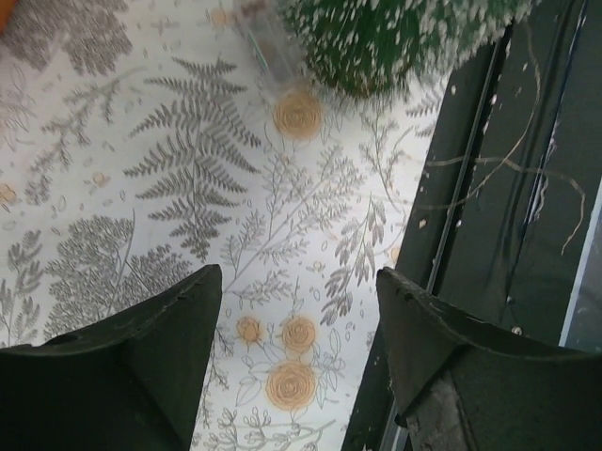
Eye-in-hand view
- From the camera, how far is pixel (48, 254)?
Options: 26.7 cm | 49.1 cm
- 26.7 cm
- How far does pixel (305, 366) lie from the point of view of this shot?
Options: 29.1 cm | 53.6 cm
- 29.1 cm
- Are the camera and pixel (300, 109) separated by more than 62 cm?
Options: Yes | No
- No
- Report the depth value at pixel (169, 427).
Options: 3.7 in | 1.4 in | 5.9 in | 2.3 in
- 3.7 in
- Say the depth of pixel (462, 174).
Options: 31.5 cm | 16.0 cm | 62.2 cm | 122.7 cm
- 31.5 cm
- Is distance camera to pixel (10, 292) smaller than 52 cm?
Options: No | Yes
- Yes
